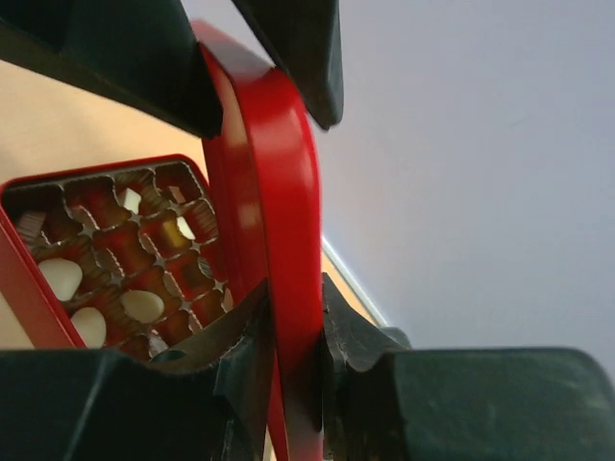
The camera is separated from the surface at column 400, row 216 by 57.5 centimetres.
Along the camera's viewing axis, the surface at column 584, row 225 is 48.5 centimetres out.
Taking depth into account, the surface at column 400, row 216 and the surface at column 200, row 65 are 48.9 centimetres apart.
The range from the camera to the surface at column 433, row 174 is 53.0 centimetres.
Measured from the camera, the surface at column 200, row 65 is 11.7 centimetres away.
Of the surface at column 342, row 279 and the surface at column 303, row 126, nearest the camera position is the surface at column 303, row 126.
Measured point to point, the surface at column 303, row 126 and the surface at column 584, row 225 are 54.2 centimetres apart.
